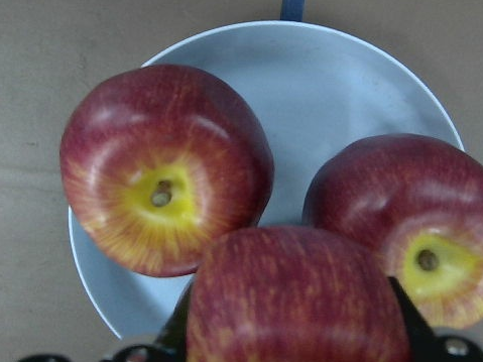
To touch the plate at pixel (335, 93), the robot must shift its gripper 2.3 cm to the right, 7.1 cm up and 6.1 cm forward.
The darker apples at pixel (165, 167) is located 6.3 cm from the end effector's fingertips.
Distance from the claw tips to the apple at pixel (294, 305) is estimated at 5.3 cm.
